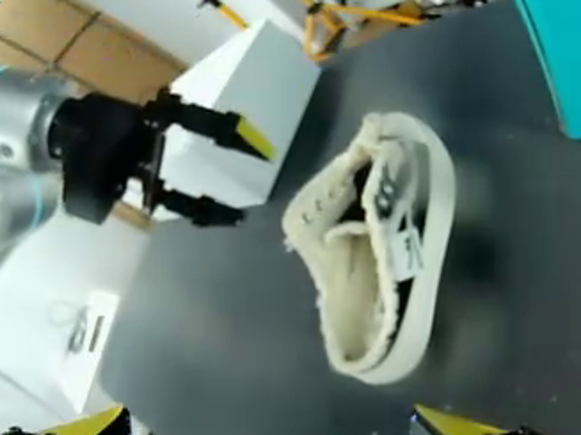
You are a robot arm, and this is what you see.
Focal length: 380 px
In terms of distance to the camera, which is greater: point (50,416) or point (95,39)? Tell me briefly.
That's point (95,39).
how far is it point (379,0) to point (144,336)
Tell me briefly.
My estimate is 2.464 m.
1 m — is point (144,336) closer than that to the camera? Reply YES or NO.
YES
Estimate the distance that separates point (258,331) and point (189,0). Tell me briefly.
approx 2.112 m
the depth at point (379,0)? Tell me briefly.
Its depth is about 2.189 m.
